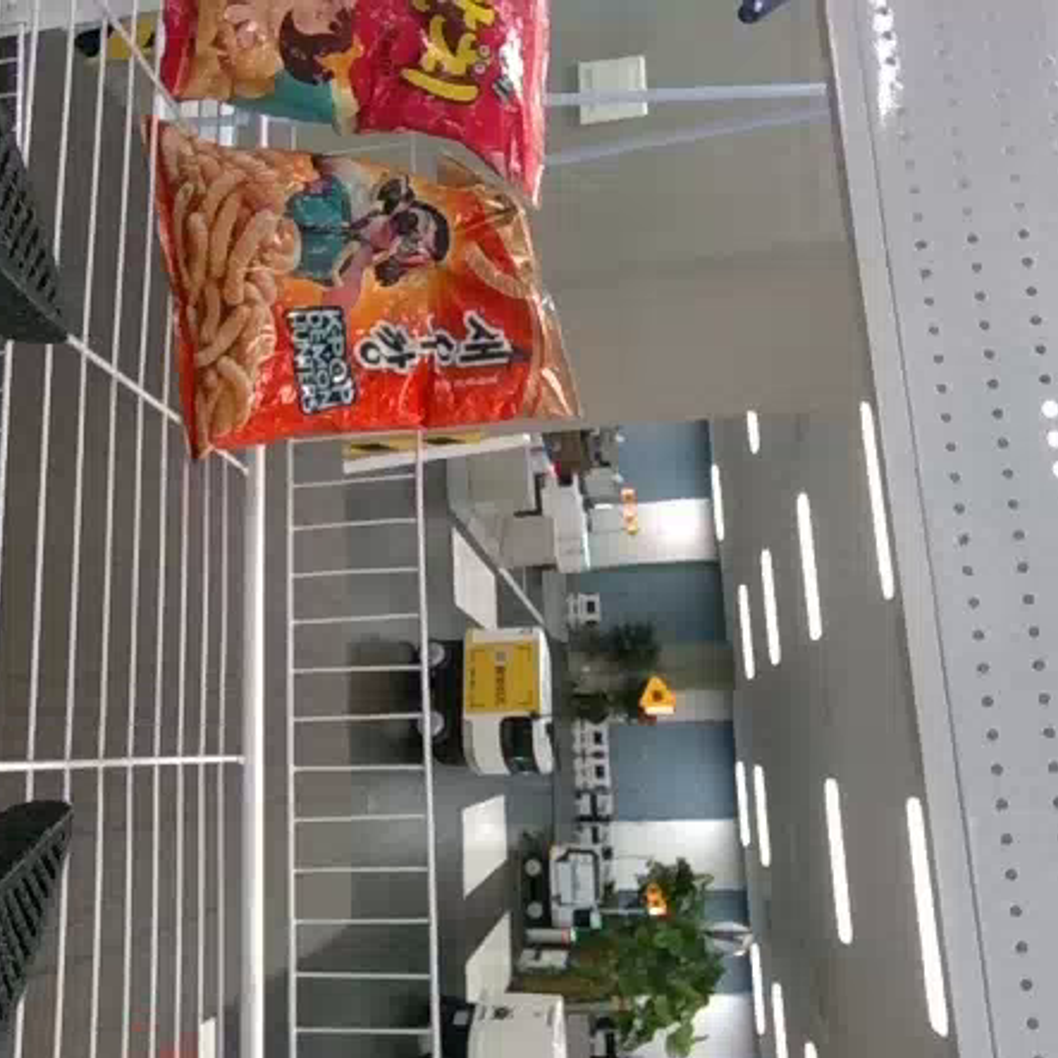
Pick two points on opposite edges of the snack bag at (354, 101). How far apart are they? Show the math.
Real span ≈ 17.9 cm
Opposite edges: (230, 101), (543, 101)
Span in the image = 543 - 230 = 313 px
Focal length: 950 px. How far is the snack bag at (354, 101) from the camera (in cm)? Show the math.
Depth = focal length × real span / span in the image = 950 × 17.9 / 313 = 54.3 cm
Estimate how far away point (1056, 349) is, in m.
0.47
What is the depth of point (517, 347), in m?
0.48
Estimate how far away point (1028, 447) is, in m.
0.47
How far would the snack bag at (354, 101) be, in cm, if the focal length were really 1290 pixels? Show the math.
Depth = focal length × real span / span in the image = 1290 × 17.9 / 313 = 73.8 cm
